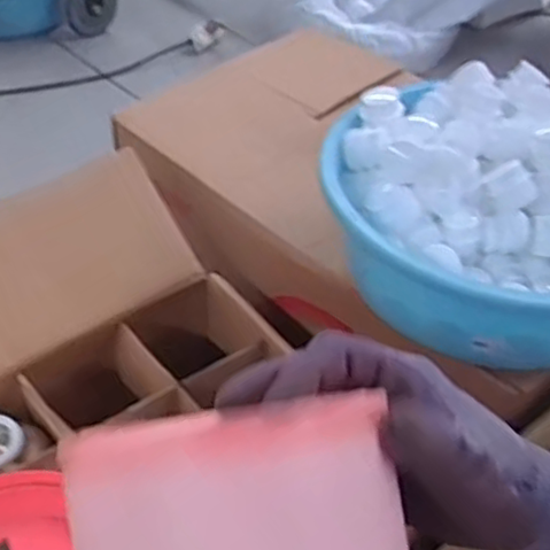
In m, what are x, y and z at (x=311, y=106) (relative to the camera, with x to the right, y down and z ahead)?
(0.052, -0.244, 1.115)

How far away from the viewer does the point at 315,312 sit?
892 millimetres

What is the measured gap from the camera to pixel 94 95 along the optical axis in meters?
1.65

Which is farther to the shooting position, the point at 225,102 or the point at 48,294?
the point at 225,102

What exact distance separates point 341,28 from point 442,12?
0.23 meters

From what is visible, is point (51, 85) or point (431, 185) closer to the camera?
point (431, 185)

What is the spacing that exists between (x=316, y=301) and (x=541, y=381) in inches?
10.41

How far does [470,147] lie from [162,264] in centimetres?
34.8

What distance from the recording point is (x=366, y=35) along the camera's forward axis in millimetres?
1677

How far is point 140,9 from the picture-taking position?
82.44 inches

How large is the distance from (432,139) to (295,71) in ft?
1.47

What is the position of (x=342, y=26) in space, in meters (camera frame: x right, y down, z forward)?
(0.150, -0.557, 1.749)

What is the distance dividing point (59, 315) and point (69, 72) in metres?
1.07

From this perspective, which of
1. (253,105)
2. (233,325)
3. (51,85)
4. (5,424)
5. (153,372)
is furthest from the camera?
(51,85)

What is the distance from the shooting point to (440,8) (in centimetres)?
164.4

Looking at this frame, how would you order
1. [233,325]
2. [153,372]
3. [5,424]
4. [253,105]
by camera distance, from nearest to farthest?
[5,424], [153,372], [233,325], [253,105]

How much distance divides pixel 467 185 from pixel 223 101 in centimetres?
47.1

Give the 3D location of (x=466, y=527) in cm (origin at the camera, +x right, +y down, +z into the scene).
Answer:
(8.4, 11.1, 32.5)

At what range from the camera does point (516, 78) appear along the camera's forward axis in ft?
2.72

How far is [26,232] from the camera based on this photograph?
851 mm

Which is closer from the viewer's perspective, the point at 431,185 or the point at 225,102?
the point at 431,185

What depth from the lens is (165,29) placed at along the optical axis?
2024mm

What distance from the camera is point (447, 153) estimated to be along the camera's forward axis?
0.74 m
